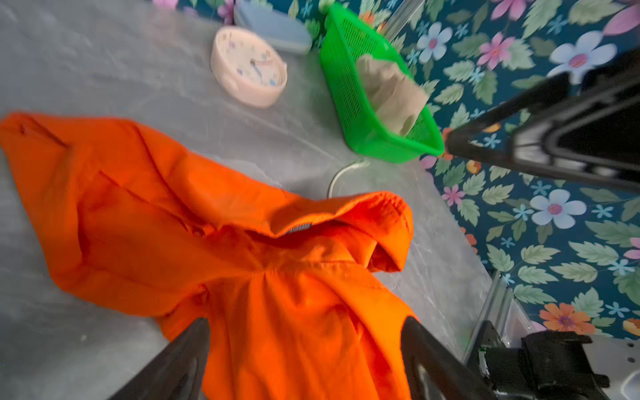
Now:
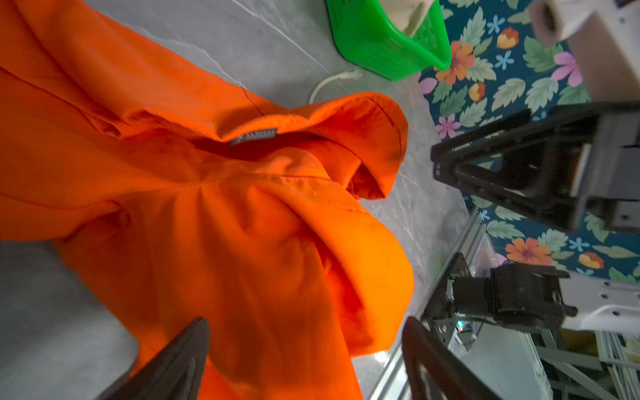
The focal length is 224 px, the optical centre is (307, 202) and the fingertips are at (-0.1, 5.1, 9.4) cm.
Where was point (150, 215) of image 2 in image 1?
[231, 295]
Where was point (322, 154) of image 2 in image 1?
[345, 238]
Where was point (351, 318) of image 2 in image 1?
[382, 381]
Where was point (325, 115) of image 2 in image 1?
[347, 209]
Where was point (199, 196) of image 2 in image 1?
[264, 280]
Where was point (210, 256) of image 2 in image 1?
[274, 327]
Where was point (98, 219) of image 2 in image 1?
[188, 298]
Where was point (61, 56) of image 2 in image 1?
[176, 187]
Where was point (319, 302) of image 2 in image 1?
[357, 363]
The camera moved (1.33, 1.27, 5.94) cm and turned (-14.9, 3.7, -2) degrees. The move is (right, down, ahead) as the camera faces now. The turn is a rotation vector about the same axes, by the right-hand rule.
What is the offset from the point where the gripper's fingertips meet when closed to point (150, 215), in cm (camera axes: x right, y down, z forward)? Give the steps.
Same point in image 1: (231, 295)
Lens distortion: small
Without the rotation = (231, 295) rotated by (14.9, -3.7, 2) degrees = (218, 231)
Shift in x = 218 − 150 = 68 px
Pixels from centre = 218 − 307 = -89 px
Depth = (focal length × move right − pixels from centre × move ahead) / shift = (224 × 1.33 − (-89) × 5.94) / 68 = (297.92 − (-528.66)) / 68 = 826.58 / 68 = 12.2 cm
Right of the camera = (x − centre x) × depth / focal length = (150 − 307) × 12.2 / 224 = -8.6 cm
Down from the camera = (y − centre y) × depth / focal length = (215 − 202) × 12.2 / 224 = 0.7 cm
Offset = (right, down, depth) − fingertips = (-8.6, 0.7, 12.2) − (-0.1, 5.1, 9.4) = (-8.5, -4.4, 2.8) cm
Between the fingers? no
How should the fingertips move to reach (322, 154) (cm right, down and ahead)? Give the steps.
Same point in image 1: (345, 238)
Lens distortion: small, but non-square pixels can throw off triangulation
Depth ≈ 20.0 cm
Right of the camera ≈ 1.4 cm
Down from the camera ≈ -4.1 cm
Offset = (right, down, depth) − fingertips = (1.4, -4.1, 20.0) − (-0.1, 5.1, 9.4) = (1.5, -9.2, 10.6) cm
Between the fingers? no
